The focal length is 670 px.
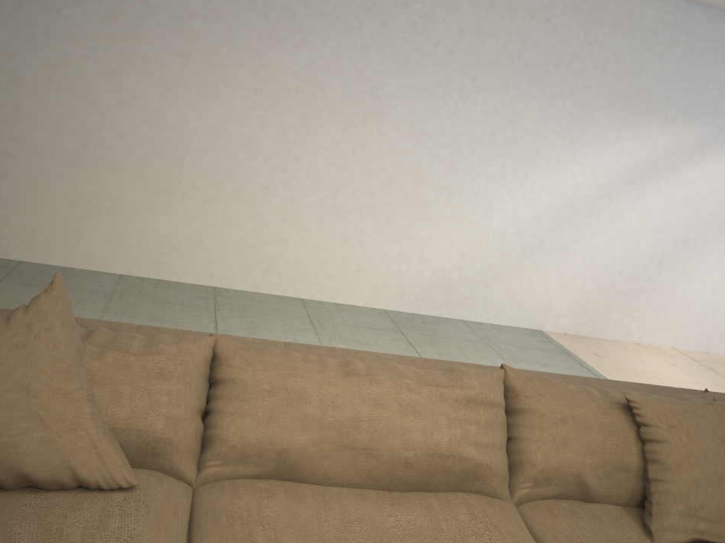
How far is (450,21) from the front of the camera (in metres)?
4.27

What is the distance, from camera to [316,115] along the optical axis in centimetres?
425

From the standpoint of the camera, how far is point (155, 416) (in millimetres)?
1498

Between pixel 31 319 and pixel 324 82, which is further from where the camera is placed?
pixel 324 82

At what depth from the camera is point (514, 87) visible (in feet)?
14.7

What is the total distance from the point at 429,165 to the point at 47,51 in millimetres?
2457

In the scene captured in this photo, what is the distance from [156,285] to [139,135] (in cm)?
93

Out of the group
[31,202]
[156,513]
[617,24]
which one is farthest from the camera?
[617,24]

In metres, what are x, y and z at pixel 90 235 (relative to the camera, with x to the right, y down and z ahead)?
(-1.69, -0.22, 4.14)

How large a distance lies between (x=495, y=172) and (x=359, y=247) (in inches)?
42.6

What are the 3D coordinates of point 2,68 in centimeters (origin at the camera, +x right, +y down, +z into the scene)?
(-208, -117, 378)

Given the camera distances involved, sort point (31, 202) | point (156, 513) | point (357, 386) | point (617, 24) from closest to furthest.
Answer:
1. point (156, 513)
2. point (357, 386)
3. point (31, 202)
4. point (617, 24)

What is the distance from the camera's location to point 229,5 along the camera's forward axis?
3.96m

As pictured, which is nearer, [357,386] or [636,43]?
[357,386]

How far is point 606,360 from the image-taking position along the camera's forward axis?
15.1ft

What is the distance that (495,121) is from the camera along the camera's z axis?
178 inches

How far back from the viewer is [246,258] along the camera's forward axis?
14.4 feet

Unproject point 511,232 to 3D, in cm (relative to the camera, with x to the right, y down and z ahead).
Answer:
(105, -28, 477)

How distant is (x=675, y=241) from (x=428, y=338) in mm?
2201

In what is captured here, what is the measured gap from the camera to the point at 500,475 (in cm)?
174

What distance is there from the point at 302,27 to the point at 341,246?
56.5 inches

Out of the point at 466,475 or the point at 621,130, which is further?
the point at 621,130

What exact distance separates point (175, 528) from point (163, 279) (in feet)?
10.2
